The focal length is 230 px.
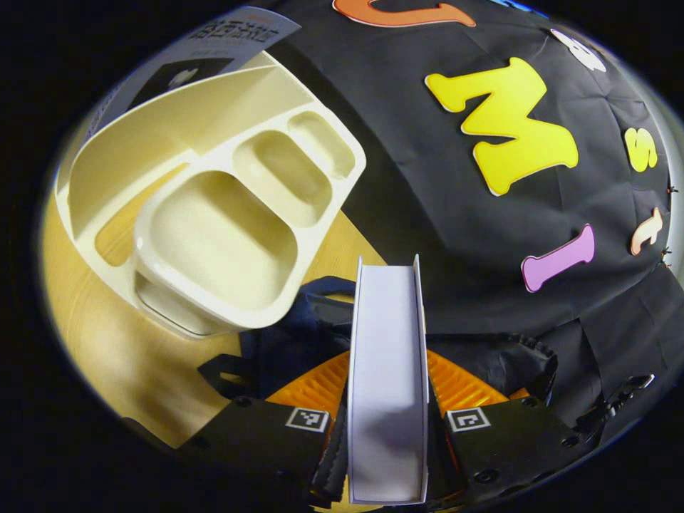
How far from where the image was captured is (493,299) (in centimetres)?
57.9

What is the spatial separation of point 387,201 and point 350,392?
0.451m

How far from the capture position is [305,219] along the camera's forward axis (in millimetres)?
169

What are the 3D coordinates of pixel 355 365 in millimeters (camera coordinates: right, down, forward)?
(5, 64, 107)

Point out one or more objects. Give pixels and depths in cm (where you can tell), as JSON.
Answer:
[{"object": "bookshelf", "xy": [216, 199]}, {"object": "dark schoolbag", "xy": [288, 342], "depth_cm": 22.6}, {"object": "white-edged book", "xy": [387, 313], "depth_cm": 12.6}]

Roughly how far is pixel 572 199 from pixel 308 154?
2.029 feet

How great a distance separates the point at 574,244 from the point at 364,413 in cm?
69.5

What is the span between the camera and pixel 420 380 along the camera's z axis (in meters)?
0.095

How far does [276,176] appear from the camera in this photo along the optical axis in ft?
0.578

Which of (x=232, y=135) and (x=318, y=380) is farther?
(x=232, y=135)

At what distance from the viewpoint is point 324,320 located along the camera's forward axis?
0.860 ft

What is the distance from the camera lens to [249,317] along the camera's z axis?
11.6cm

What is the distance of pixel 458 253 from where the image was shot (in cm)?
52.4

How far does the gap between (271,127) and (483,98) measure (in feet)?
1.374

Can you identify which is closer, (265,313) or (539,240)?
(265,313)

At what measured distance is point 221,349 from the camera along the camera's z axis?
201 mm

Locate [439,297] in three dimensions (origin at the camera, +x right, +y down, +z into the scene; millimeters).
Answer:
(288, 140, 622)

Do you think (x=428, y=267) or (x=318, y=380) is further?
(x=428, y=267)
